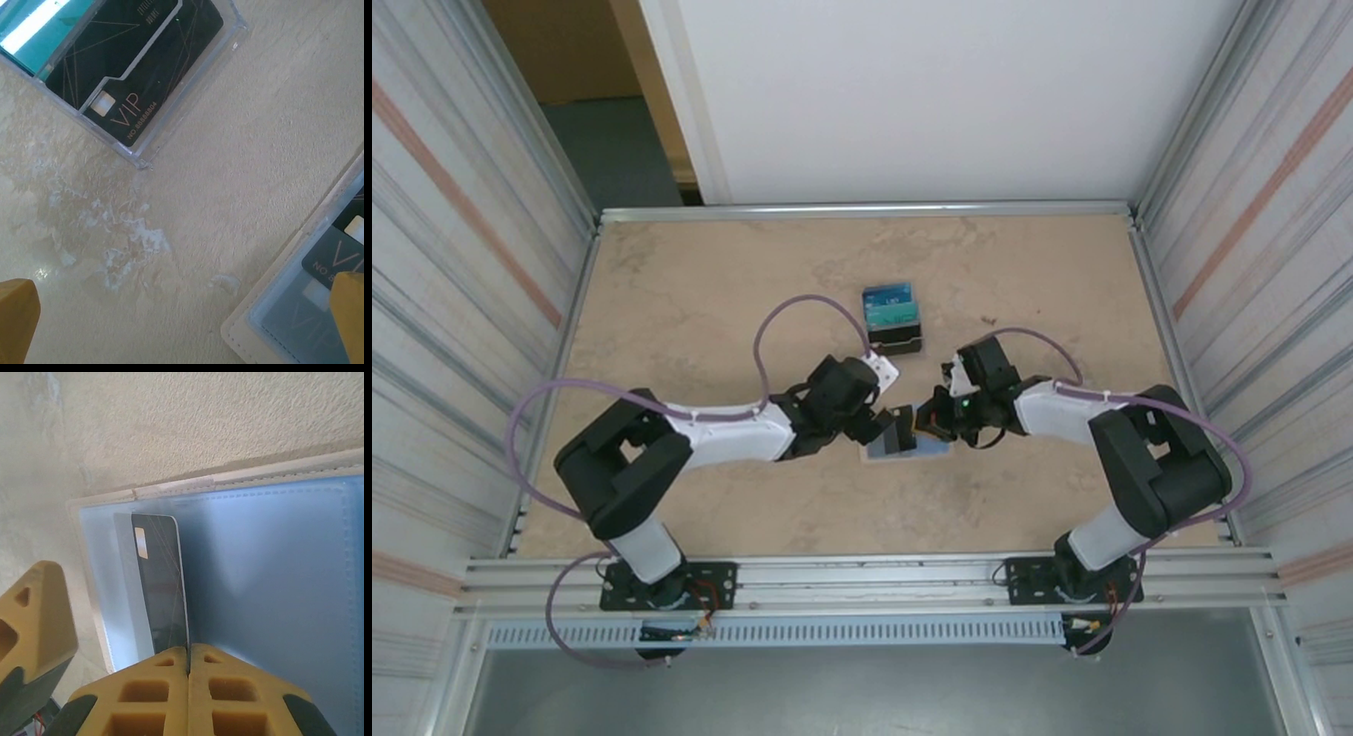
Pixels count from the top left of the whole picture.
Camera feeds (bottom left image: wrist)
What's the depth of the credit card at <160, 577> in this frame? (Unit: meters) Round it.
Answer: Maybe 0.10 m.
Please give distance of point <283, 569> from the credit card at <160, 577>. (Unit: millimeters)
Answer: roughly 42 mm
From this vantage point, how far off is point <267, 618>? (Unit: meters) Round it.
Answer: Roughly 0.09 m from the viewpoint.
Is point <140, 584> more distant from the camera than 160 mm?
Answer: No
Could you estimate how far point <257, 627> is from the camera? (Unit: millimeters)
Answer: About 92 mm from the camera.
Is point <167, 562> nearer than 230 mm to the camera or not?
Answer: Yes
